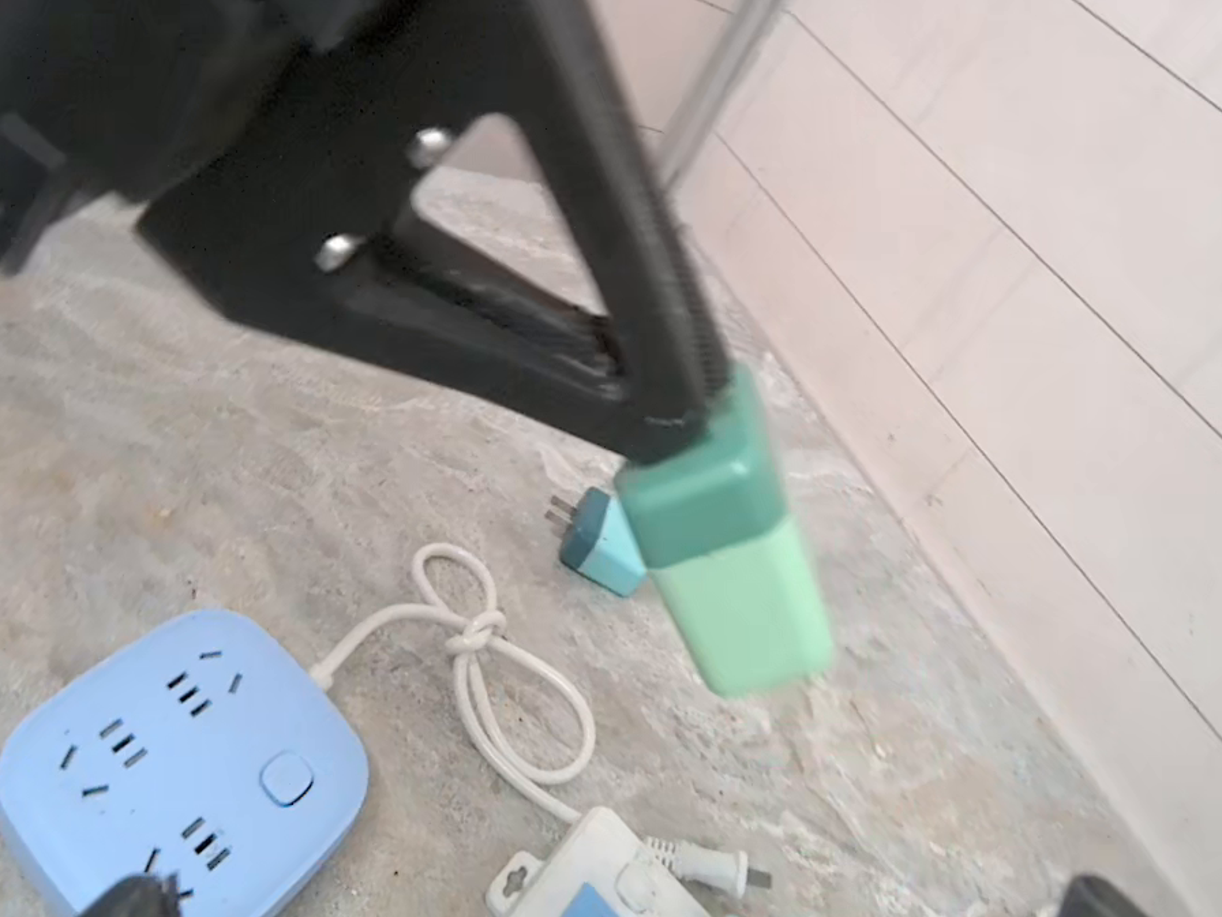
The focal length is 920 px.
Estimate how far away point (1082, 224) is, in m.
0.64
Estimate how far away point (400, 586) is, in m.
0.45
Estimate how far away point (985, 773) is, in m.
0.57
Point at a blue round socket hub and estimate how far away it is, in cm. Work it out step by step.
Pixel: (177, 778)
Endpoints: (70, 683), (288, 901)
Apparent span = sqrt((288 - 70)**2 + (901 - 683)**2) = 308 px
Actual span ~ 10.0 cm
Depth = focal length * actual span / apparent span = 920 * 10.0 / 308 = 29.9 cm
